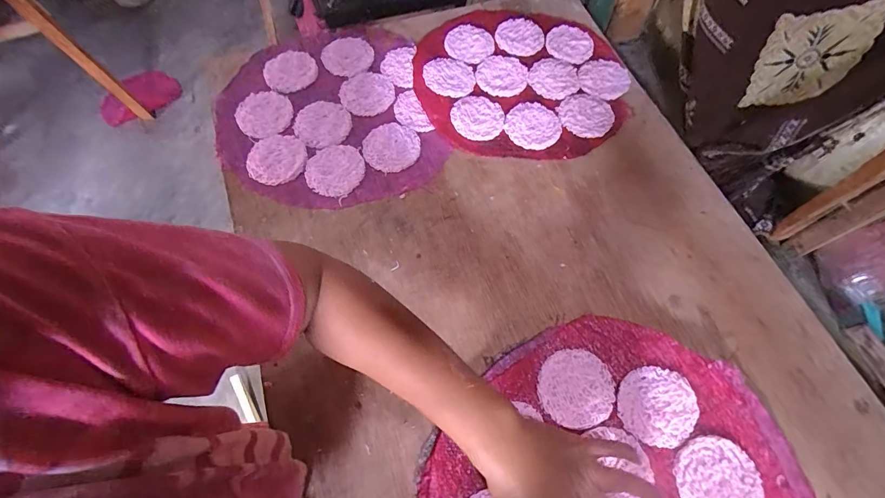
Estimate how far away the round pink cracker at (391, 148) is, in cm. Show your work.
Edges: (361, 147), (421, 147)
True size ≈ 8.5 cm
Size in the image = 421 - 361 = 60 px
Focal length ≈ 410 px
Depth = focal length · true size / size in the image = 410 · 8.5 / 60 = 58.1 cm
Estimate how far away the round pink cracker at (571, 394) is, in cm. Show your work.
Edges: (576, 348), (576, 430)
True size ≈ 8.8 cm
Size in the image = 430 - 348 = 82 px
Depth = focal length · true size / size in the image = 410 · 8.8 / 82 = 44.0 cm
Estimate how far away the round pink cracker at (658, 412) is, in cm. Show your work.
Edges: (658, 366), (658, 448)
True size ≈ 8.6 cm
Size in the image = 448 - 366 = 82 px
Depth = focal length · true size / size in the image = 410 · 8.6 / 82 = 43.0 cm
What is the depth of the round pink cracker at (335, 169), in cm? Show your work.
Edges: (304, 172), (365, 172)
True size ≈ 8.5 cm
Size in the image = 365 - 304 = 61 px
Depth = focal length · true size / size in the image = 410 · 8.5 / 61 = 57.1 cm
